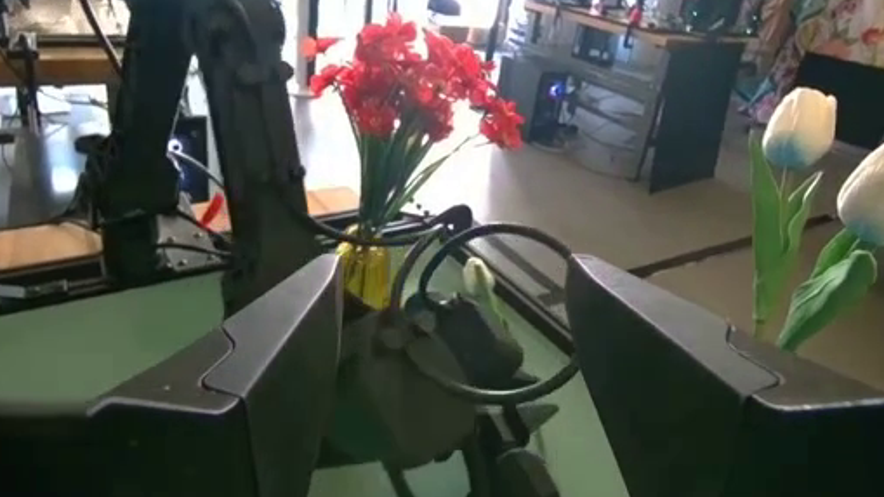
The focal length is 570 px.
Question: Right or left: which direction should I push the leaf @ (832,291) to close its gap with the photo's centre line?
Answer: left

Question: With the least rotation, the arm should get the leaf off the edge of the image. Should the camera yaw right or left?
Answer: left

